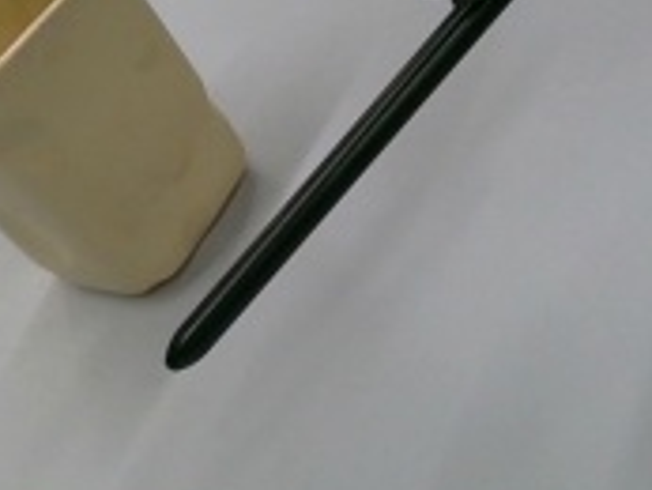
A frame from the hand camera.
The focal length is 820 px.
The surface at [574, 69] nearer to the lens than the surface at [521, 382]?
no
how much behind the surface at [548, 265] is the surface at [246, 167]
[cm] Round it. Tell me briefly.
Around 10 centimeters deeper.
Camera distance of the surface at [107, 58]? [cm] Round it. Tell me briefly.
Roughly 26 centimeters.
